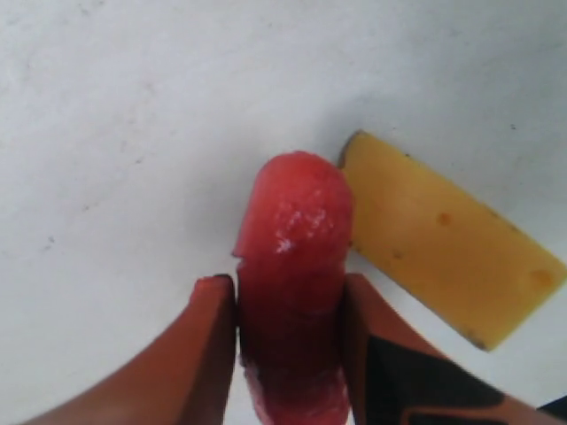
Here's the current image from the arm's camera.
Straight-line distance, the spot at (487,50) to the yellow cheese near (448,240): 5.8 cm.
Looking through the camera, the red sausage near (294,266) is about 9.6 cm away.
Between the spot at (487,50) and the spot at (190,383), the lens is nearest to the spot at (190,383).
The straight-line distance between the spot at (216,329) and the red sausage near (294,266) is 2.1 cm.
From the look of it, the yellow cheese near (448,240) is 12.0 cm from the camera.
From the lens, the spot at (496,298) is about 11.7 cm away.
In camera coordinates, the spot at (229,48) has a depth of 11.6 cm.
